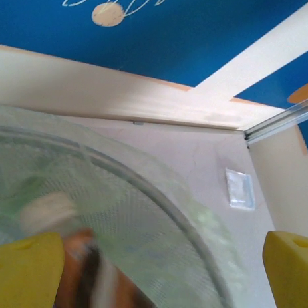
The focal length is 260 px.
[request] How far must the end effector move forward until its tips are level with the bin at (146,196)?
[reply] 5.8 centimeters.
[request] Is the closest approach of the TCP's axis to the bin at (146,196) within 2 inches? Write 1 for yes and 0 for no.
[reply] 1
